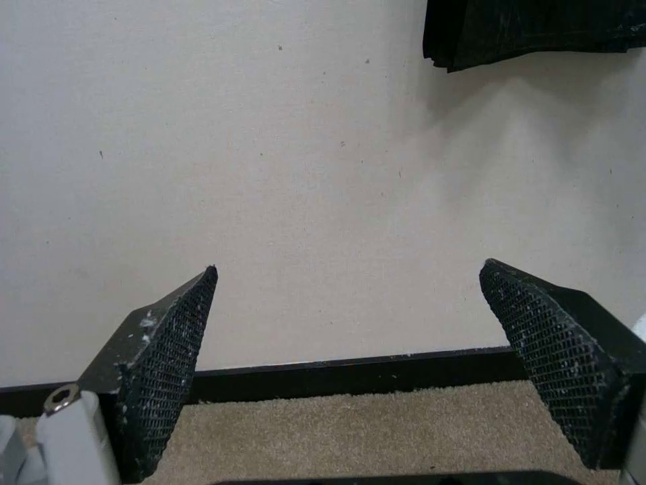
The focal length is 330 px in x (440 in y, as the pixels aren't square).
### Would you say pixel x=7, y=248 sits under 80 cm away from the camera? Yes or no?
Yes

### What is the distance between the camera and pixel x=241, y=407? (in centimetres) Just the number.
57.5

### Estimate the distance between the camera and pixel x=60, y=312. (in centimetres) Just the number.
53.8

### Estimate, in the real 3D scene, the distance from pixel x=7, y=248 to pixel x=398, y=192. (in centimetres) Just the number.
59.6

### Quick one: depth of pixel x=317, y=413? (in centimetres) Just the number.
55.2

